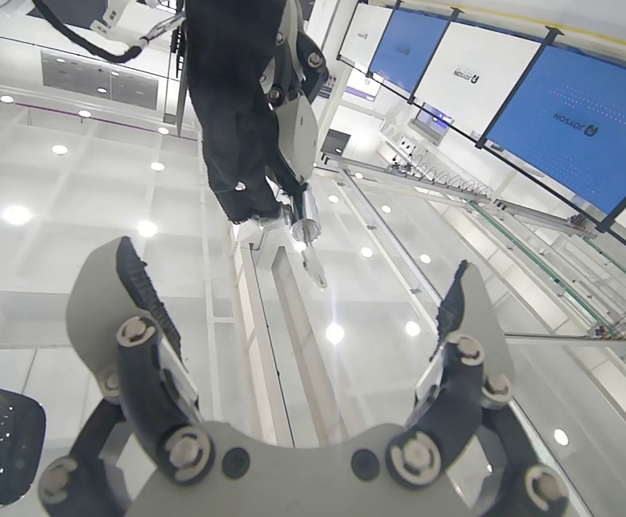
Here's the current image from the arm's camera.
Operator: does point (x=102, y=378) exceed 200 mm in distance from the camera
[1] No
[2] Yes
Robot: 1
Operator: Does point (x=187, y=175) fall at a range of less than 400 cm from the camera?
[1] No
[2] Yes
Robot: 1
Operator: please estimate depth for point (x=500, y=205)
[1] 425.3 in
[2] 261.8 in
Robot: 2
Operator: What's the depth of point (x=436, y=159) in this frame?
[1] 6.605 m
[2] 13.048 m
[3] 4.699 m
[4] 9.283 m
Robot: 1
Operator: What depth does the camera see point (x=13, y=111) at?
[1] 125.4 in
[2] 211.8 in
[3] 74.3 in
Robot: 2
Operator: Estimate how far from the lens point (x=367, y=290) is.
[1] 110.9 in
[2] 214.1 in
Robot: 2
